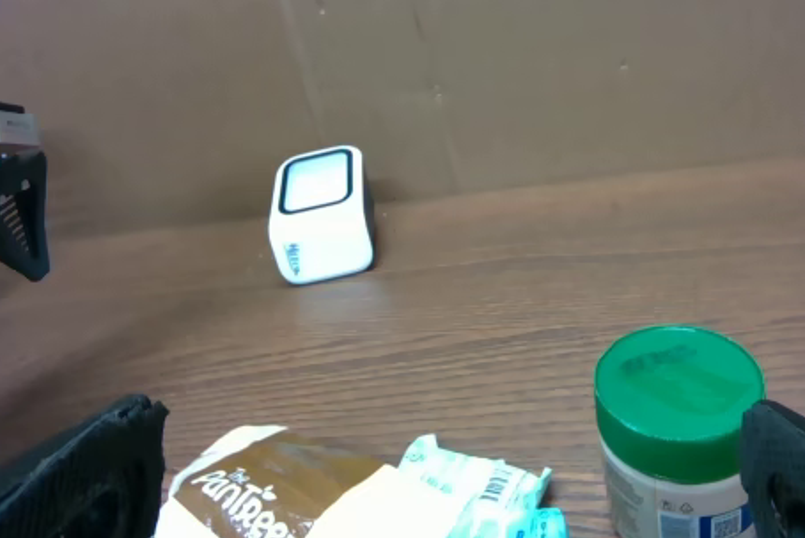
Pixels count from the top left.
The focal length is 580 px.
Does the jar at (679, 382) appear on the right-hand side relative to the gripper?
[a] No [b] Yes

[b]

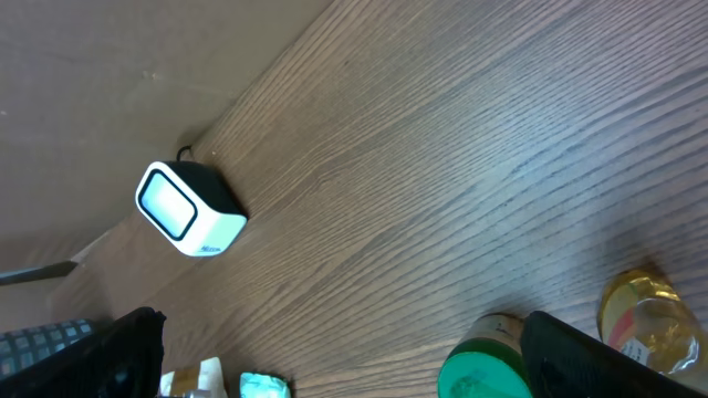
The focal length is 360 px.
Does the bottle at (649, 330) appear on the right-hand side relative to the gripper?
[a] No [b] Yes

[b]

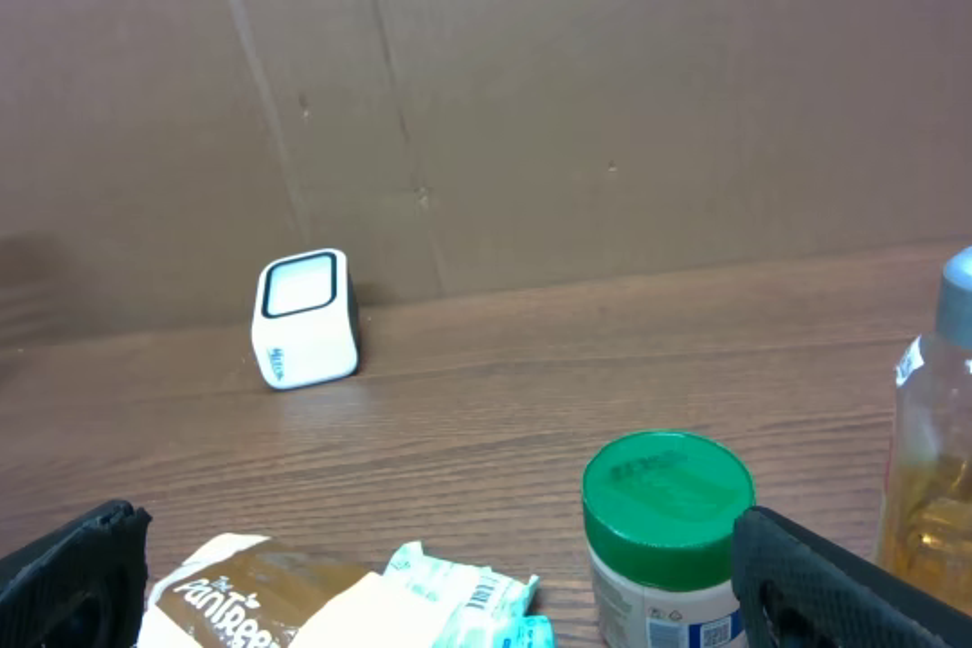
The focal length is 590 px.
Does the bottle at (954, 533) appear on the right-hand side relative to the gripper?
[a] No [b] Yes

[b]

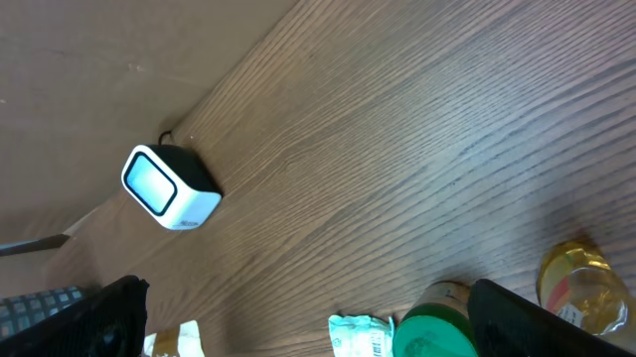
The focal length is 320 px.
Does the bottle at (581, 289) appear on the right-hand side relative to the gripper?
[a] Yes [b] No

[a]

